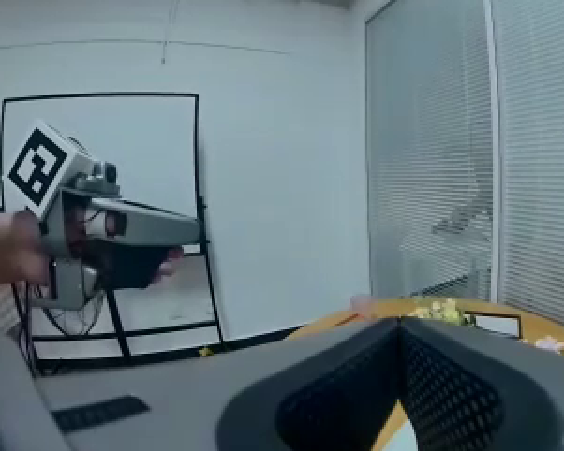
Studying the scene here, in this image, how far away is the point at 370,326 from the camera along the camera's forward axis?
103 mm

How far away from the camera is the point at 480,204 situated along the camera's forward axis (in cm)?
96.4

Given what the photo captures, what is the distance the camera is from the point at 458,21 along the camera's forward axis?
3.019 feet

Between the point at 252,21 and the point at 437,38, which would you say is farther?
the point at 252,21

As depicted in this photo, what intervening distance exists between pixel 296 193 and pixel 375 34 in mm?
1266

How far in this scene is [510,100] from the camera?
0.733m

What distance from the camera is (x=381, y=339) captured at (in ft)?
0.318

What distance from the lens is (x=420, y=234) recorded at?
1410 mm

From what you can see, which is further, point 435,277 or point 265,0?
point 265,0

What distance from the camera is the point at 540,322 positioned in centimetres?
65.7

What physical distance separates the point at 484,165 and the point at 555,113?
372 millimetres

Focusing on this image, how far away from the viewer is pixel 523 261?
781 millimetres

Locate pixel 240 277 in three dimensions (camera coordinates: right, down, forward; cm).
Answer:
(-29.0, 36.1, 209.9)

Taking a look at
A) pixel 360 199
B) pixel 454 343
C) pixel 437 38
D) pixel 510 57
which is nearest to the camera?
pixel 454 343

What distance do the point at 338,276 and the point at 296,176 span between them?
2.654ft

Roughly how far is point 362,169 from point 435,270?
0.998 metres

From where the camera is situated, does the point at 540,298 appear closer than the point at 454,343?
No

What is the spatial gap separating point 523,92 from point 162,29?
2.242 metres

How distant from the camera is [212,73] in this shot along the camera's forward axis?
1887mm

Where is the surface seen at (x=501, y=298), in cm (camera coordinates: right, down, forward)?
(84.5, 33.7, 90.4)

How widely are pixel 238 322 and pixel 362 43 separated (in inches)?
87.96

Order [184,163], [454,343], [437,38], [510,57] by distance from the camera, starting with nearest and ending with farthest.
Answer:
[454,343] < [510,57] < [437,38] < [184,163]

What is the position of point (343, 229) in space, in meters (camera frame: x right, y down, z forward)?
(0.452, 0.033, 2.124)
